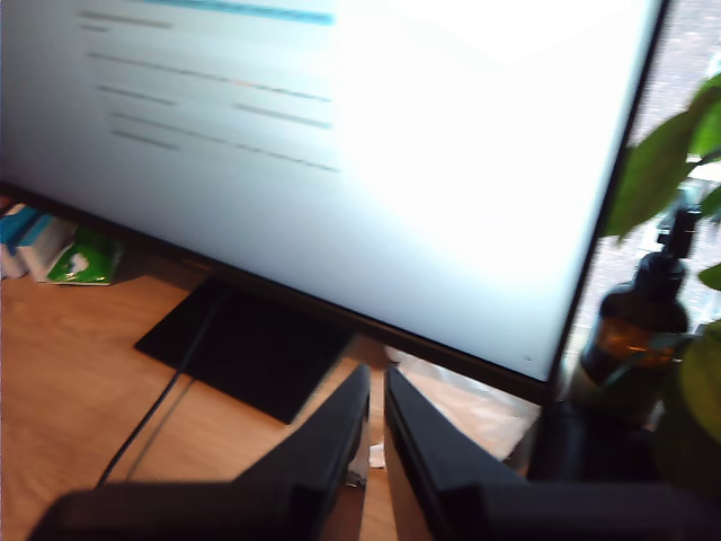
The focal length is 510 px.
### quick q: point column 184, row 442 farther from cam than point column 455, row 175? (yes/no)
Yes.

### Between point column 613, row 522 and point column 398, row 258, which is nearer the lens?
Point column 613, row 522.

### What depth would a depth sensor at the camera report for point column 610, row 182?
Approx. 23.1cm.

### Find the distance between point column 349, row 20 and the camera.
Approx. 24.9cm.

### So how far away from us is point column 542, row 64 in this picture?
Approx. 22.0cm.

